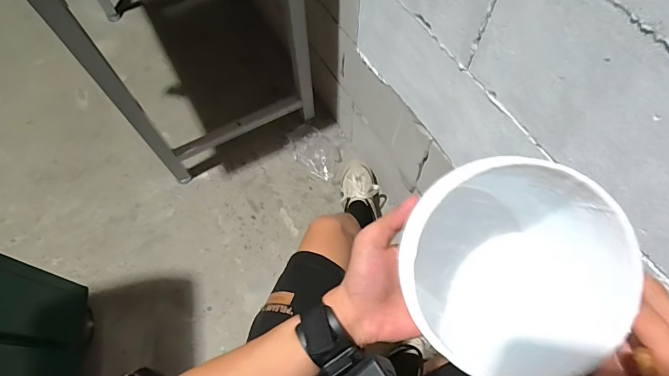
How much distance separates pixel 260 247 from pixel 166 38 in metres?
0.809

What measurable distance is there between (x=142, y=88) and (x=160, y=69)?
93 millimetres

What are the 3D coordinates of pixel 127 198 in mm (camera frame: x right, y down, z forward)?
(-533, 27, 987)

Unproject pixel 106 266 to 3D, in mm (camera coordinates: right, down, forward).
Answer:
(-565, 194, 949)

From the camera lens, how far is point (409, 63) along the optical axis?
70.3cm

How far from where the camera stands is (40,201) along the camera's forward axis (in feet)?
2.972

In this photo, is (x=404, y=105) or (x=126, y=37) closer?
(x=404, y=105)

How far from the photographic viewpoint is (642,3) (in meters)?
0.337

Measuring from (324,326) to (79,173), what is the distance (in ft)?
2.896

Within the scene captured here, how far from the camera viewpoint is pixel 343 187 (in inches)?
41.51

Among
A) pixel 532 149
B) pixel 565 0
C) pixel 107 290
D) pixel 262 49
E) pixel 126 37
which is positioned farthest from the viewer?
pixel 262 49

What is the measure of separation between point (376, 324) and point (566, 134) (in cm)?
34.1

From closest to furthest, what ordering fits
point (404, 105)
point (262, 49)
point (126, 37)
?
point (404, 105)
point (126, 37)
point (262, 49)

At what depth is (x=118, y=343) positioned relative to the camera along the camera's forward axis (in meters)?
0.874

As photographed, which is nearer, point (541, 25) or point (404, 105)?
point (541, 25)

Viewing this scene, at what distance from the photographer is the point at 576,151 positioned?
0.465 meters

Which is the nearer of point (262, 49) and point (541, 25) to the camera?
point (541, 25)

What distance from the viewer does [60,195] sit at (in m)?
0.915

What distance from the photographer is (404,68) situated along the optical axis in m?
0.729

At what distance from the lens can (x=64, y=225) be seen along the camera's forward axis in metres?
0.939

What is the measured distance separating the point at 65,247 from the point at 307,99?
2.361 ft

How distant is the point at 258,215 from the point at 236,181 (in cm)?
12.6

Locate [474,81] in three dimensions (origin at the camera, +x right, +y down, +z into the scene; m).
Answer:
(0.208, -0.159, 0.572)
